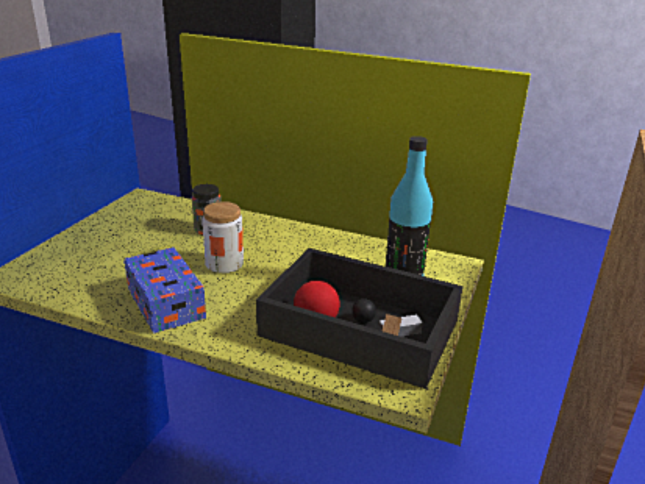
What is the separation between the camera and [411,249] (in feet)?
3.66

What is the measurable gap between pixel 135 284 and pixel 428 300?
0.52m

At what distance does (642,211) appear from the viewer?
2.864 ft

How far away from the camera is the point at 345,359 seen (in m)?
0.98

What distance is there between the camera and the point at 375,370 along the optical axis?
0.97 m

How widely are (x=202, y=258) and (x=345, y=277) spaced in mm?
320

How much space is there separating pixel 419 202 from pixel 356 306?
215 millimetres

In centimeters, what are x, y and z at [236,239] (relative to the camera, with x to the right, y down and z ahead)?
(-16.7, -0.4, 119.5)

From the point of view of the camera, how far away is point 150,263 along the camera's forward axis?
112.2 centimetres

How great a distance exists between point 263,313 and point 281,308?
0.04 meters

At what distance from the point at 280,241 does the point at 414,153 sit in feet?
1.36

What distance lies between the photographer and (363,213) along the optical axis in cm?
167.3

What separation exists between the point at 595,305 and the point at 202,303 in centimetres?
74.2

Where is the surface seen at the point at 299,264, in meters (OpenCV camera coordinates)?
(-0.043, 0.041, 1.115)

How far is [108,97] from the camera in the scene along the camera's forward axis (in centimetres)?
141.2

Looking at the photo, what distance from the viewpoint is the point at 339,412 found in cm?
202.4

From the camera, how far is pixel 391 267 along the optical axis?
1.15 meters

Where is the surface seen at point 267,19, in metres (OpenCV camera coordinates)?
(-0.241, -0.983, 2.716)
